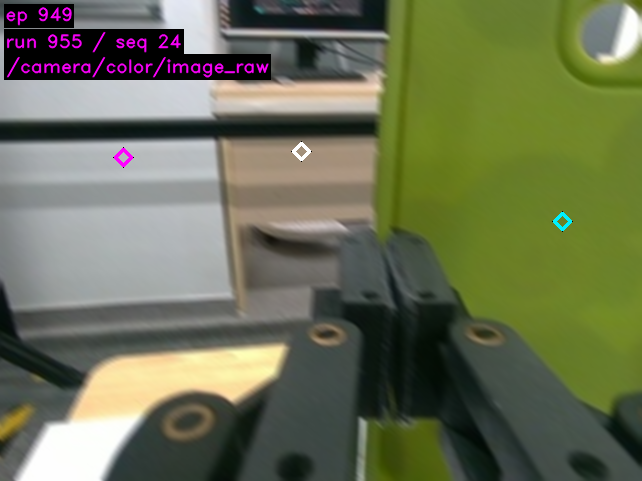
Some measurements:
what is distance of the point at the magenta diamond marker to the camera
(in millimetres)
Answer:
roughly 1250 millimeters
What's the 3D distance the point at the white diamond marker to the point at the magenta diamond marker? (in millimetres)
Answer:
roughly 511 millimeters
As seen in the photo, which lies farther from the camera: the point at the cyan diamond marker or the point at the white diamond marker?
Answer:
the point at the white diamond marker
